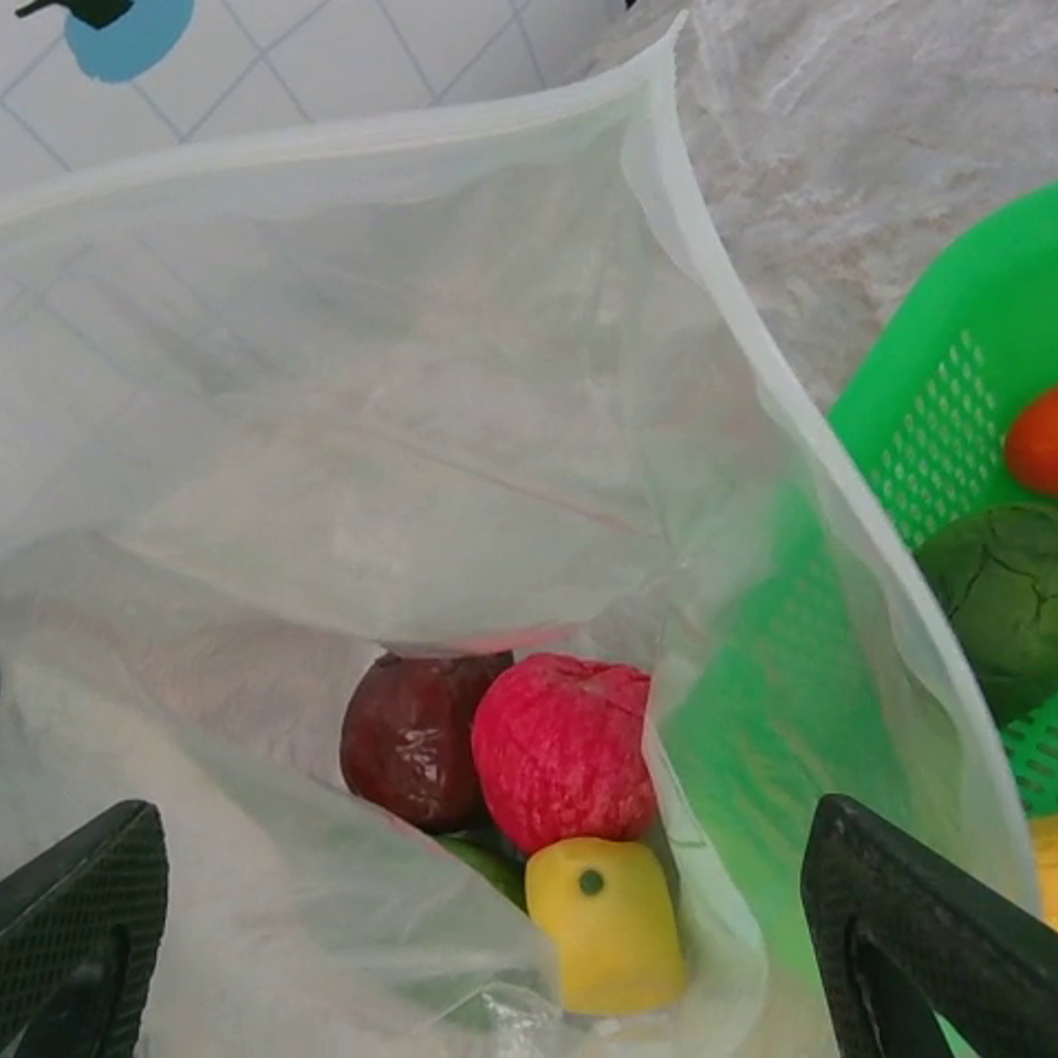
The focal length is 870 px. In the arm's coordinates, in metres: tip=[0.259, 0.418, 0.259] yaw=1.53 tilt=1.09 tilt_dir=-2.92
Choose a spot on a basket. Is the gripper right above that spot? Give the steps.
Basket: pixel (986, 331)
Where the gripper would land: (810, 1002)
Offset right in the image ≈ 0.104 m
Offset up in the image ≈ 0.187 m
Image right, in the arm's axes = (cos(yaw), sin(yaw)) = (cos(1.53), sin(1.53)) = (0.041, 0.999)
Image up, in the arm's axes = (-sin(yaw), cos(yaw)) = (-0.999, 0.041)
Move = offset right × image right + offset up × image up = 0.104 × (0.041, 0.999) + 0.187 × (-0.999, 0.041) = (-0.183, 0.112) m
Goal = tip + move = (0.259, 0.418) + (-0.183, 0.112) = (0.076, 0.530) m
Length of the move = √((-0.183)² + 0.112²) = 0.215 m
Lined up (within 0.02 m)? 0.215 ≥ 0.02, so no
